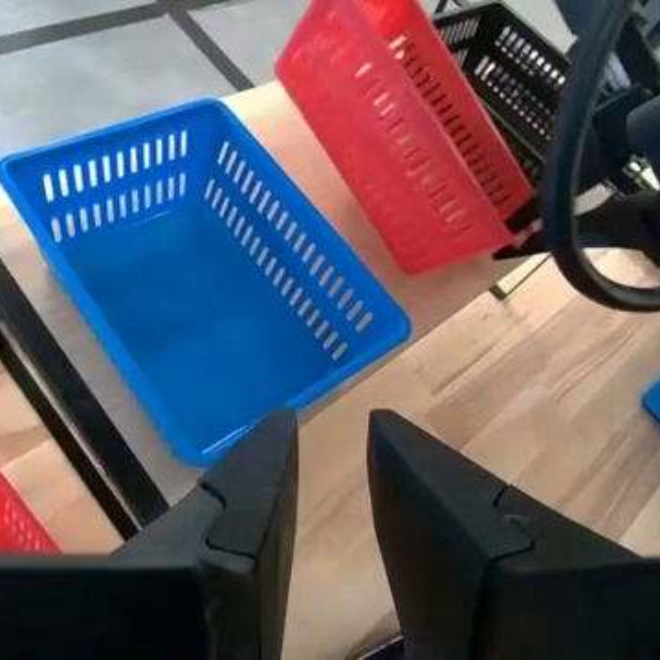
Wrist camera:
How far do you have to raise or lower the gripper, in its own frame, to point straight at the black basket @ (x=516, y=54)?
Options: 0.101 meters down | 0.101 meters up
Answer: 0.101 meters up
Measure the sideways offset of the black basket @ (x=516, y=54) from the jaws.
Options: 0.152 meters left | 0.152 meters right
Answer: 0.152 meters right
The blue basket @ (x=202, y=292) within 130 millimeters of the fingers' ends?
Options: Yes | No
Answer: No
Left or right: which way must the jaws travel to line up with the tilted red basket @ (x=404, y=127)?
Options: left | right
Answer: right
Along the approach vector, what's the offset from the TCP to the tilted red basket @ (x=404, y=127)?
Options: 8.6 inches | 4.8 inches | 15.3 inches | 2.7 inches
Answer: 8.6 inches
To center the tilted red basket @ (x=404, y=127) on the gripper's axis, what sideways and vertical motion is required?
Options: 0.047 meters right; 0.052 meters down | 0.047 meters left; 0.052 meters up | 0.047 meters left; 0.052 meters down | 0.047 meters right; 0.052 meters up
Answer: 0.047 meters right; 0.052 meters up
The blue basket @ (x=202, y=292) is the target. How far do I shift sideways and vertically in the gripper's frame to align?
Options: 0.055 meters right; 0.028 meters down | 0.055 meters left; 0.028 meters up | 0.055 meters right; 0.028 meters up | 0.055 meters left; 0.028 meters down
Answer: 0.055 meters left; 0.028 meters down
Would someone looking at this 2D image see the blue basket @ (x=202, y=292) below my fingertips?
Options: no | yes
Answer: no
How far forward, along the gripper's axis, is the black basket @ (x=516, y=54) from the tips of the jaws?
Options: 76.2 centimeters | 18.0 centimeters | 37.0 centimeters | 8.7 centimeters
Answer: 37.0 centimeters
